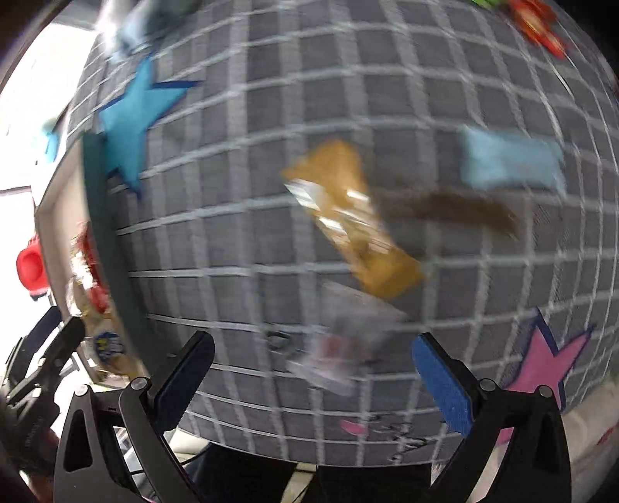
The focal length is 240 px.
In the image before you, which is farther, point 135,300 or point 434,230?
point 135,300

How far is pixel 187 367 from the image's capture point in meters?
0.079

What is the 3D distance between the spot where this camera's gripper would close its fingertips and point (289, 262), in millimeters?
47

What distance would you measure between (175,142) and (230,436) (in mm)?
321

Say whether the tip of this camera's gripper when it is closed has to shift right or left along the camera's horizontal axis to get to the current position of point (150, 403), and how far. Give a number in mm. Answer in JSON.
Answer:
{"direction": "left", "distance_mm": 54}

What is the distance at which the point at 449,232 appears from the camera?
0.429ft

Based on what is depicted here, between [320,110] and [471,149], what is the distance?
3.88 inches

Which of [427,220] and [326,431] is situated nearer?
[427,220]

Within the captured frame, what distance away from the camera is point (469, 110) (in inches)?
4.12

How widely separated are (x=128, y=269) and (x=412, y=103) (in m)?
0.279

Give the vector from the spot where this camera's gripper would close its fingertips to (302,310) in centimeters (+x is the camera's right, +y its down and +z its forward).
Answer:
(-0.7, -0.3, 3.4)

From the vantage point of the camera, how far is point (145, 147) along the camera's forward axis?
0.152 metres

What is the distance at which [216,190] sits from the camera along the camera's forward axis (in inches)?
5.90

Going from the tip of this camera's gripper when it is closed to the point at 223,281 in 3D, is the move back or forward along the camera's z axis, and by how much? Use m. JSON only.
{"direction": "forward", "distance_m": 0.038}

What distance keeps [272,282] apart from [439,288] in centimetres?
11.3

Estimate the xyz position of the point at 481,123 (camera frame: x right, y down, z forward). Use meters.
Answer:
(0.112, -0.090, 0.105)

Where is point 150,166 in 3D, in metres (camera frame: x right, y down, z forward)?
(-0.134, -0.080, 0.155)

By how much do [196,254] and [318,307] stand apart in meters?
0.099

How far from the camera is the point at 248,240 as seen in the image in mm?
156

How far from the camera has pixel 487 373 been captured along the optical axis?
148 mm

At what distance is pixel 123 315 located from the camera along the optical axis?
0.180 meters

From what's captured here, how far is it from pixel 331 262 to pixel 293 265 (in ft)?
0.081

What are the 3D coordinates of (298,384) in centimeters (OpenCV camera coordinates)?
(-1.0, 10.3, 18.2)

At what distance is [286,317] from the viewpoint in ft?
0.546

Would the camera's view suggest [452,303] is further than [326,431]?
No
